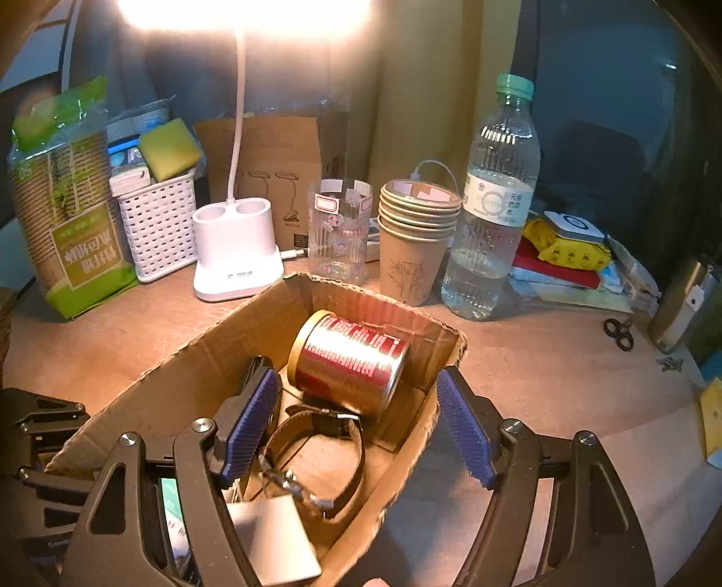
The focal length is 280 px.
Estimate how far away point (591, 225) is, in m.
0.29
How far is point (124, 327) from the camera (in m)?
0.21
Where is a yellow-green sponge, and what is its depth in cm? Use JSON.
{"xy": [169, 149], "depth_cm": 21.8}
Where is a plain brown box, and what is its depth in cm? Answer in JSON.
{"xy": [180, 384], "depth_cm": 13.0}
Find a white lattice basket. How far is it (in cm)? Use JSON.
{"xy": [158, 226], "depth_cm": 24.8}
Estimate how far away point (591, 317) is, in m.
0.28
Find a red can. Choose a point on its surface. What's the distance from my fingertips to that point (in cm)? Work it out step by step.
Where the fingertips would meet: pixel (359, 372), depth ≈ 12.9 cm
Red can: pixel (349, 361), depth ≈ 14.8 cm
Forward = object depth - fingertip depth = 14.8 - 12.9 = 1.9 cm
Right of the fingertips ≈ -0.5 cm
Down from the fingertips ≈ -0.1 cm
Total distance = √(forward² + right² + down²) = √(1.9² + (-0.5)² + (-0.1)²) = 2.0 cm
